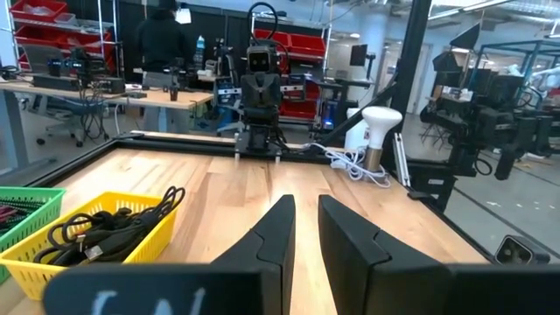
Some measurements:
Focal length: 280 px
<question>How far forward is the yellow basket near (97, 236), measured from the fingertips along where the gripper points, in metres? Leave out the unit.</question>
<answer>0.155</answer>
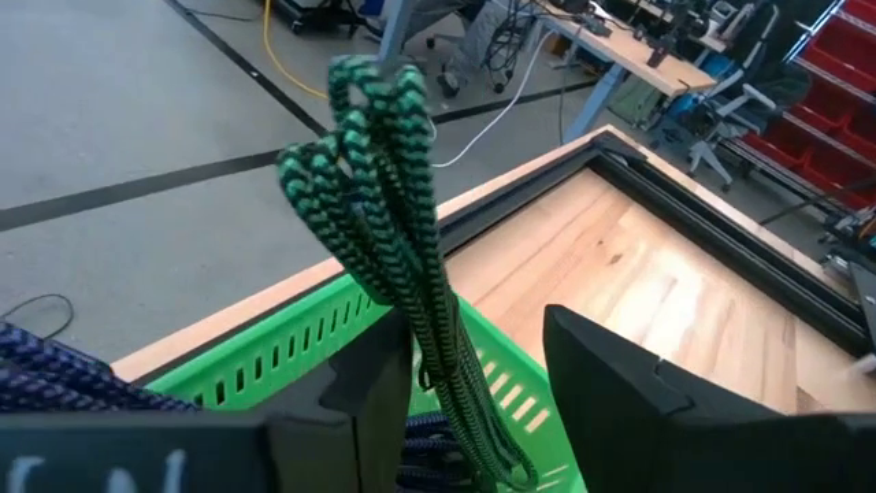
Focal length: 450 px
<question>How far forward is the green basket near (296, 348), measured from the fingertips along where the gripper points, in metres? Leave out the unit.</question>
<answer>0.046</answer>
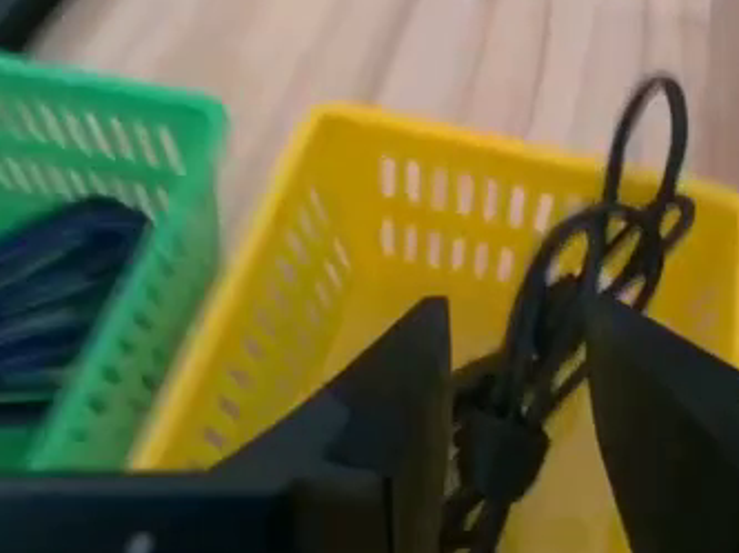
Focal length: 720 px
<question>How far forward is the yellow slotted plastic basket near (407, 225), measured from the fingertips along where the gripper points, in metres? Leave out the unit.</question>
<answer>0.092</answer>
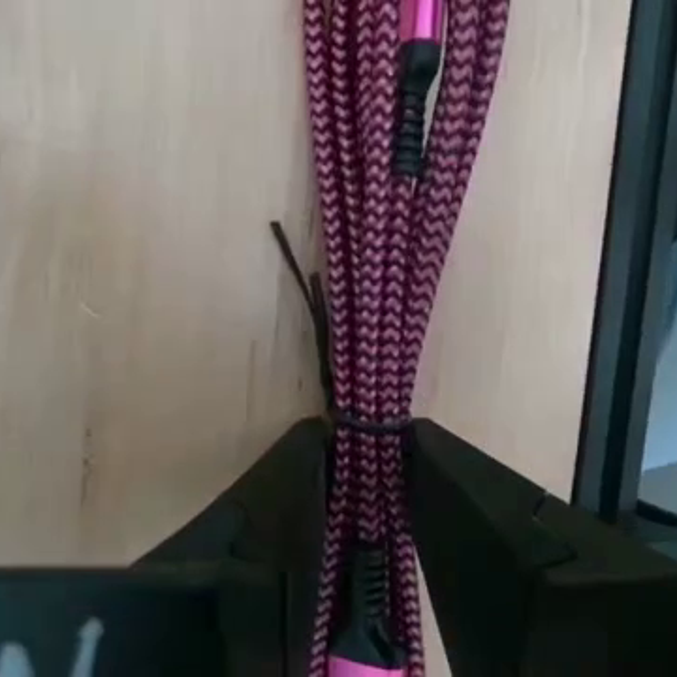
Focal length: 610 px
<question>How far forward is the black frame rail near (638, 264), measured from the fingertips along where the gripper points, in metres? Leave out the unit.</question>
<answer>0.038</answer>
